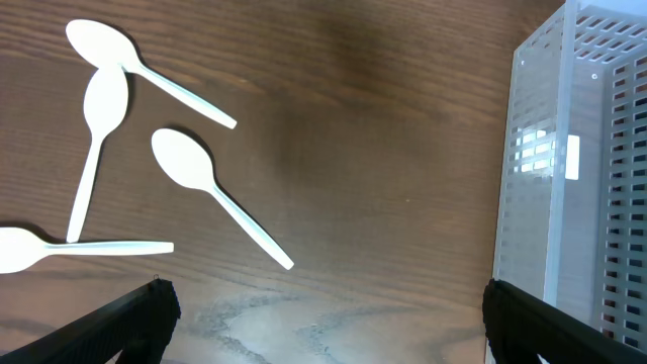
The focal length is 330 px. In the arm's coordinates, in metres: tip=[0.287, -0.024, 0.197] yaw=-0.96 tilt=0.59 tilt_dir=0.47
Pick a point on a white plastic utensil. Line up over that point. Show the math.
White plastic utensil: pixel (25, 249)
Going straight down, the gripper lands at: (303, 247)
Gap right in the image ~ -0.238 m
Gap up in the image ~ -0.003 m
Image right, in the arm's axes = (cos(yaw), sin(yaw)) = (cos(-0.96), sin(-0.96)) = (0.574, -0.819)
Image up, in the arm's axes = (-sin(yaw), cos(yaw)) = (0.819, 0.574)
Move = gap right * image right + gap up * image up = -0.238 * (0.574, -0.819) + (-0.003) * (0.819, 0.574) = (-0.139, 0.193) m
Target = tip + move = (0.287, -0.024) + (-0.139, 0.193) = (0.148, 0.169) m
Distance to move = sqrt((-0.139)**2 + 0.193**2) = 0.238 m
Lined up before the move (within 0.02 m)? 0.238 >= 0.02, so no
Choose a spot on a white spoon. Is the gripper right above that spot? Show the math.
White spoon: pixel (183, 158)
Going straight down, the gripper lands at: (303, 247)
Gap right in the image ~ -0.110 m
Gap up in the image ~ 0.078 m
Image right, in the arm's axes = (cos(yaw), sin(yaw)) = (cos(-0.96), sin(-0.96)) = (0.574, -0.819)
Image up, in the arm's axes = (-sin(yaw), cos(yaw)) = (0.819, 0.574)
Move = gap right * image right + gap up * image up = -0.110 * (0.574, -0.819) + 0.078 * (0.819, 0.574) = (0.001, 0.135) m
Target = tip + move = (0.287, -0.024) + (0.001, 0.135) = (0.288, 0.111) m
Distance to move = sqrt(0.001**2 + 0.135**2) = 0.135 m
Lined up (within 0.02 m)? 0.135 >= 0.02, so no
